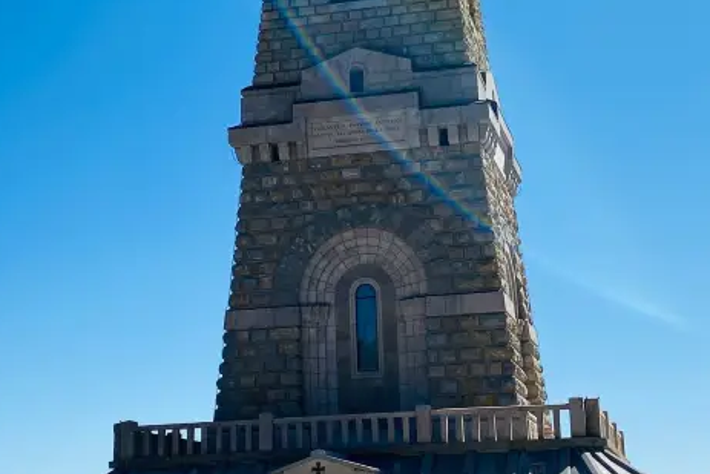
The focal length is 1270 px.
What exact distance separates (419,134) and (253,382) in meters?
7.17

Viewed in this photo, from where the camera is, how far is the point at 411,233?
30.1 metres

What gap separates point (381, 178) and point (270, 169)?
285 centimetres

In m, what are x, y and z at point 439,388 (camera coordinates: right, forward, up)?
(1.92, 28.92, -3.46)

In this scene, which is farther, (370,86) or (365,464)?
(370,86)

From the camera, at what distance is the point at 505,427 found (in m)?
26.7

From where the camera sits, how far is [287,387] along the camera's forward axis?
29.7 metres

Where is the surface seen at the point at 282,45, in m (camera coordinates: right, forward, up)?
(-1.87, 32.72, 4.97)

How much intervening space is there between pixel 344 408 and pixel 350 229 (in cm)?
428

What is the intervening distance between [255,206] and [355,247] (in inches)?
109

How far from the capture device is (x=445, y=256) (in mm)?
29697

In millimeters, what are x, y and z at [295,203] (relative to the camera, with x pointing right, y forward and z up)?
(-1469, 31076, 831)

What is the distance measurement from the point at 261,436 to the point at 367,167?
7247 mm

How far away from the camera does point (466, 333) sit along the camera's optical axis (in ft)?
95.3

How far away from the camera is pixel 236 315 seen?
100 ft

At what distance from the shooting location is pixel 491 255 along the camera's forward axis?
29420 mm

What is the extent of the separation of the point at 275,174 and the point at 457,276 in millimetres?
5393

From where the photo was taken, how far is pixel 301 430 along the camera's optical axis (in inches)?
1094

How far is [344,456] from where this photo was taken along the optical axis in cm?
2673
